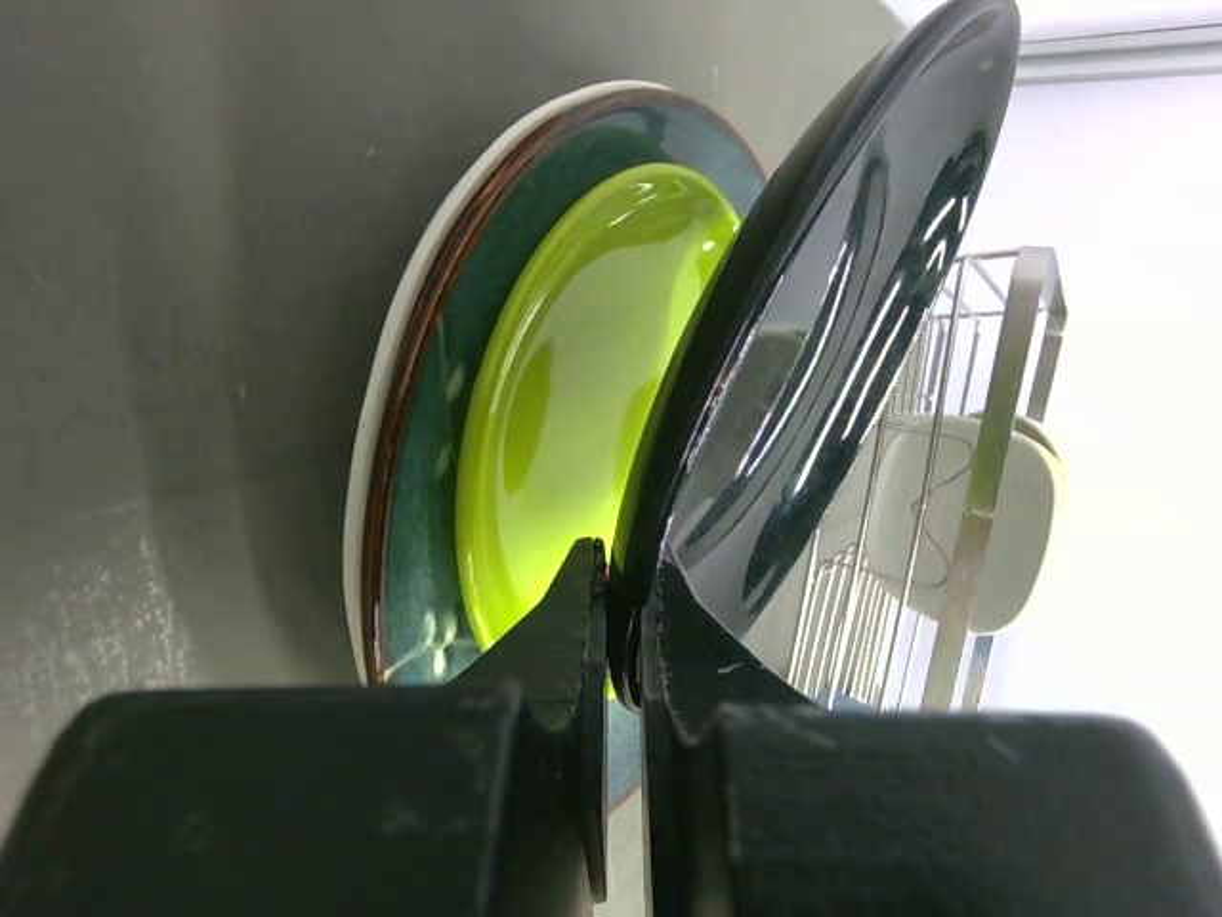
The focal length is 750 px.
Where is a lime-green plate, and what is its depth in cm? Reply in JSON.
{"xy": [573, 384], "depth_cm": 19.6}
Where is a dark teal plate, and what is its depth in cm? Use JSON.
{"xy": [432, 442], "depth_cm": 14.9}
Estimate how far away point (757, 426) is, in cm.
17.1
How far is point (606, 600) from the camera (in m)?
0.11
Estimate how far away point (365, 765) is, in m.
0.03
